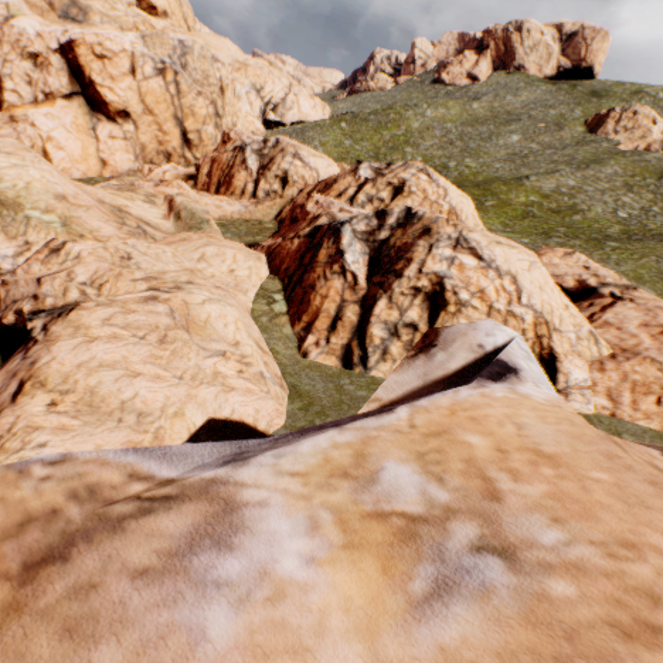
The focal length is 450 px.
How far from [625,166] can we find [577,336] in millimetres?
58432

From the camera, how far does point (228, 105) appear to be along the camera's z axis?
66.0m

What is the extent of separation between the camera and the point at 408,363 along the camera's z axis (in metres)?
7.63

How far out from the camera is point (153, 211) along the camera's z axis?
33760 millimetres

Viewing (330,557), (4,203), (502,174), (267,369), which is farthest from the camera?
(502,174)

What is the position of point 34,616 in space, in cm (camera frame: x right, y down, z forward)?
(-168, 162, 248)

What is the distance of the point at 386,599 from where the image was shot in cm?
263

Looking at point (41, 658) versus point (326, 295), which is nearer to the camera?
point (41, 658)

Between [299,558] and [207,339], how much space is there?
1298cm

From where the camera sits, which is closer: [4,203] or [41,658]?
[41,658]

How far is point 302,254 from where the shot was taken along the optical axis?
22.9m

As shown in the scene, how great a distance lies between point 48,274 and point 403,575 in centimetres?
1728

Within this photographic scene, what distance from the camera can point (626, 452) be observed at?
14.5ft

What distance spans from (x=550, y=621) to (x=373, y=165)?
1500 inches

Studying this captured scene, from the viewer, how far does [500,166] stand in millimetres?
65687

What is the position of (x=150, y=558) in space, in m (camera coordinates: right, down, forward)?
(-1.16, 1.46, 2.83)

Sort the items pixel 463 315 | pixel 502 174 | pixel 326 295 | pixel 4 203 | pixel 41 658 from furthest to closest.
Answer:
pixel 502 174 → pixel 4 203 → pixel 326 295 → pixel 463 315 → pixel 41 658

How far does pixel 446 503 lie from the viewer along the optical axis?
11.5 feet

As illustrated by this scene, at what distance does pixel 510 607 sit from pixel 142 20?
83.9 m

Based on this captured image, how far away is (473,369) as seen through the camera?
23.9 feet

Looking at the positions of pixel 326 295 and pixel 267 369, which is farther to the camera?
pixel 326 295

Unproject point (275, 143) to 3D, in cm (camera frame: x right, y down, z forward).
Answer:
(-579, -1917, 4731)

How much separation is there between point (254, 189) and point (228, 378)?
34577 millimetres
